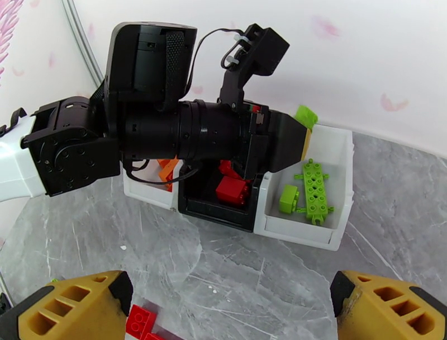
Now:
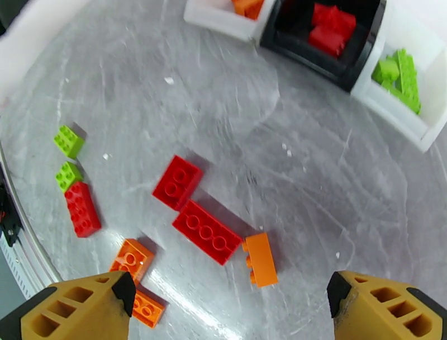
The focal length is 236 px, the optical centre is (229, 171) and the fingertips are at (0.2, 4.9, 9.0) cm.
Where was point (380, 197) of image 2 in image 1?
[301, 302]
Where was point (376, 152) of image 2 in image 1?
[291, 269]
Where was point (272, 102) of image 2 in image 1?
[197, 255]
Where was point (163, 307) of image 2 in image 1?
out of view
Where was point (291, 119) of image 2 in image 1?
[213, 265]
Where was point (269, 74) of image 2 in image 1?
[192, 232]
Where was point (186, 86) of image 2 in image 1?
[135, 251]
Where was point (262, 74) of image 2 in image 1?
[188, 234]
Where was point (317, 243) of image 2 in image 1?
out of view
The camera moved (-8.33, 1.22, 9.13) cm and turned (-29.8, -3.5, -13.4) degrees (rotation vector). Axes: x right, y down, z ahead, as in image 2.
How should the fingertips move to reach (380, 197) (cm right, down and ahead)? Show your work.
Same point in image 1: (301, 302)
Lens distortion: too large to triangulate
Depth: about 22.2 cm
Right of the camera: about 17.1 cm
Down from the camera: about 2.9 cm
From the fingertips = (right, down, depth) - fingertips = (17.1, 2.9, 22.2) - (0.2, 4.9, 9.0) = (16.9, -2.0, 13.2) cm
Would the fingertips close on that exact spot? no
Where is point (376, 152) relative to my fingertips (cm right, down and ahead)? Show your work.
Same point in image 1: (291, 269)
Lens distortion: too large to triangulate
Depth: about 23.3 cm
Right of the camera: about 17.4 cm
Down from the camera: about -2.2 cm
From the fingertips = (right, down, depth) - fingertips = (17.4, -2.2, 23.3) - (0.2, 4.9, 9.0) = (17.2, -7.1, 14.3) cm
Would the fingertips close on that exact spot? no
